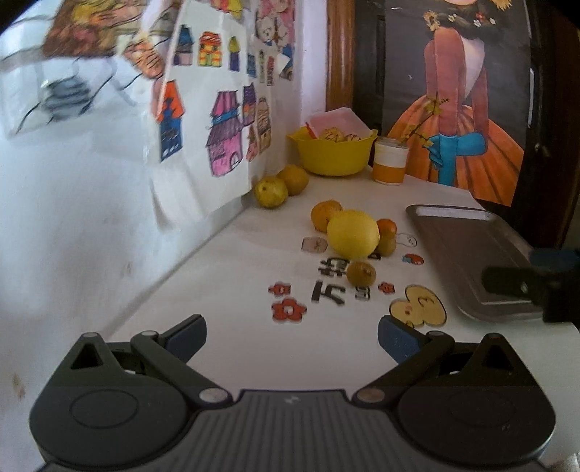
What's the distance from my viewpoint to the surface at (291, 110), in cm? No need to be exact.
approx. 60 cm
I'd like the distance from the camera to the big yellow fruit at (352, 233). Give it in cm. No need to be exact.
approx. 29 cm
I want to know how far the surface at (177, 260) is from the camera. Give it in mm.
approx. 283 mm
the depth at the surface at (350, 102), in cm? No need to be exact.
approx. 65 cm
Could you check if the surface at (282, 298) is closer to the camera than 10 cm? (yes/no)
no
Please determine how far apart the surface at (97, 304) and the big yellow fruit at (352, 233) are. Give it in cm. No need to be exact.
approx. 26 cm
